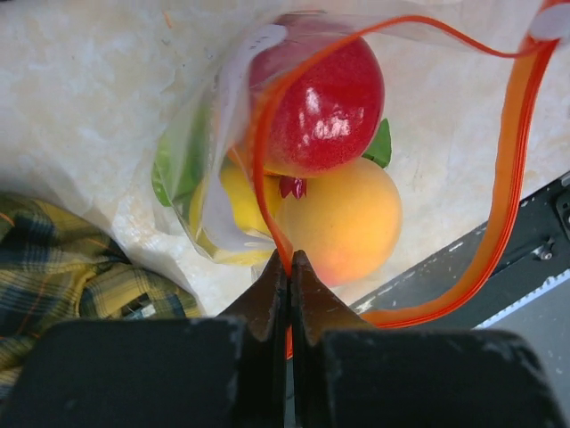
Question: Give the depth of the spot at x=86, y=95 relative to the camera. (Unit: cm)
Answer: 31.7 centimeters

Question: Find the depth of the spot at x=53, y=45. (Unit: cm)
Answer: 30.3 centimeters

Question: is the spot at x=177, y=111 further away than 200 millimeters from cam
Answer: yes

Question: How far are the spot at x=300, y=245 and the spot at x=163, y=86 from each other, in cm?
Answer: 22.5 centimeters

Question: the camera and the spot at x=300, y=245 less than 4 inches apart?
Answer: no

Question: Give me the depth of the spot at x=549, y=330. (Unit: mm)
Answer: 459 millimeters

